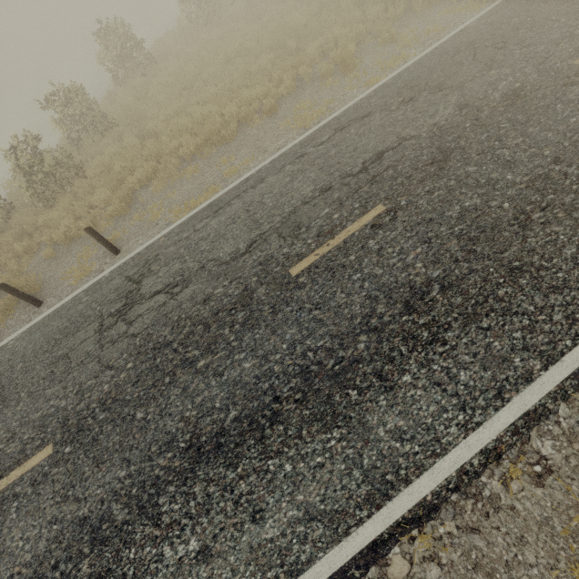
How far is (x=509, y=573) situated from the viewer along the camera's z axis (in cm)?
302

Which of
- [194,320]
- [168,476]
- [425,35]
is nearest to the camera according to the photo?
[168,476]

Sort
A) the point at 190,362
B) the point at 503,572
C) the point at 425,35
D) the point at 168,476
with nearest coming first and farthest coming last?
the point at 503,572, the point at 168,476, the point at 190,362, the point at 425,35

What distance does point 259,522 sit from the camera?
370 cm

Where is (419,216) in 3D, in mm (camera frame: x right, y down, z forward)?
(2350, -1327, 5287)

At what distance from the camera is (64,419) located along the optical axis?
5303mm

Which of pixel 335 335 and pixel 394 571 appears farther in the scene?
pixel 335 335

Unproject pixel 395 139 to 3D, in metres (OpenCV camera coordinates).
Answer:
(2.38, -3.36, 6.54)

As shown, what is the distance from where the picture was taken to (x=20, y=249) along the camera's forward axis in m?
9.13

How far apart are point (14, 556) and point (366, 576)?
5122mm

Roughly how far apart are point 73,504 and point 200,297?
3765 millimetres

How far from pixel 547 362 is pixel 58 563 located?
7181 millimetres

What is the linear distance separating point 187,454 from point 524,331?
16.7 ft

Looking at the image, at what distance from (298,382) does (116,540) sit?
3.30m

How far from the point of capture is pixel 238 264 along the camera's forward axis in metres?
6.00

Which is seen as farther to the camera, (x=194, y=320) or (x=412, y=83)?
(x=412, y=83)

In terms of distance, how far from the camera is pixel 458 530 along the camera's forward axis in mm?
3269

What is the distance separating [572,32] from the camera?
6.63m

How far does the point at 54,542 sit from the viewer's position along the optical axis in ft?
14.0

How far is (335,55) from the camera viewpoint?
8.85 meters

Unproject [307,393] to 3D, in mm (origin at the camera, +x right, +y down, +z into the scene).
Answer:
(261, 1542, 4300)

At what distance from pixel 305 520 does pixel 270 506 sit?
468 millimetres

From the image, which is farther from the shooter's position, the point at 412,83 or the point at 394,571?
the point at 412,83
